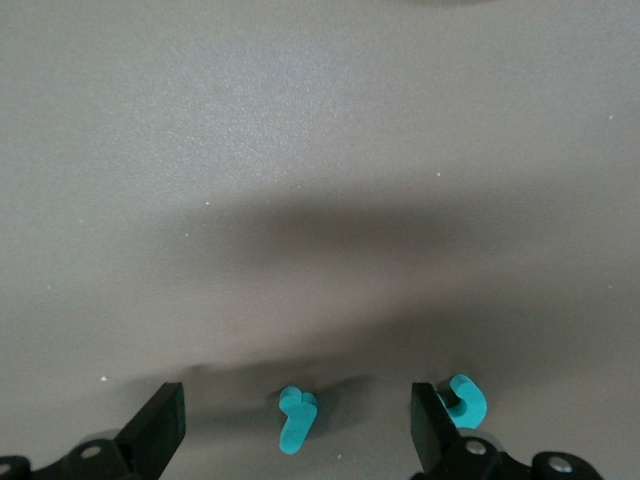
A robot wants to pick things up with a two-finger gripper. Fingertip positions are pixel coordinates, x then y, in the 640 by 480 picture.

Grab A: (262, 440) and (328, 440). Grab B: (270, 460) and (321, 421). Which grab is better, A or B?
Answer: A

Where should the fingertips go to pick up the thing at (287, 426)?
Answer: [[255, 414], [338, 418]]

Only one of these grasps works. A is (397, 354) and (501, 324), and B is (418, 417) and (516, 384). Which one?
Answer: B

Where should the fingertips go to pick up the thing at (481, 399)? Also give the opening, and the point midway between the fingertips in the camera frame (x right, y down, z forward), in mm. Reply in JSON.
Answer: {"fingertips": [[428, 407], [506, 389]], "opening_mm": 35, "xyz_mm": [63, 67, 169]}

